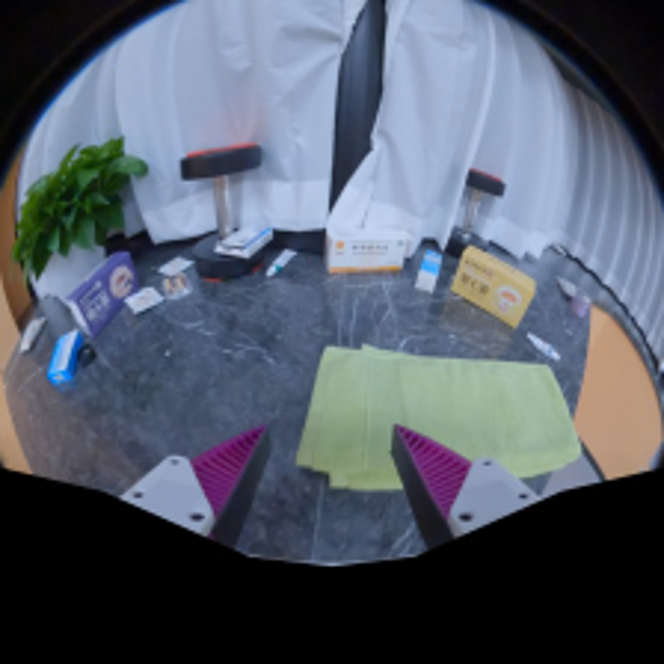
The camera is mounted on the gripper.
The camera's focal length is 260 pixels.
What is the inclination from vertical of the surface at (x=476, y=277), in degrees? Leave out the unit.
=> 2
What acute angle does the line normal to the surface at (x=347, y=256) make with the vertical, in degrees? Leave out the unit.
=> 85
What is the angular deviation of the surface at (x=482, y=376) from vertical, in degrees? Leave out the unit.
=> 85
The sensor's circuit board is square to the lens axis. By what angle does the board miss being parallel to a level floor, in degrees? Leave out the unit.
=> 47
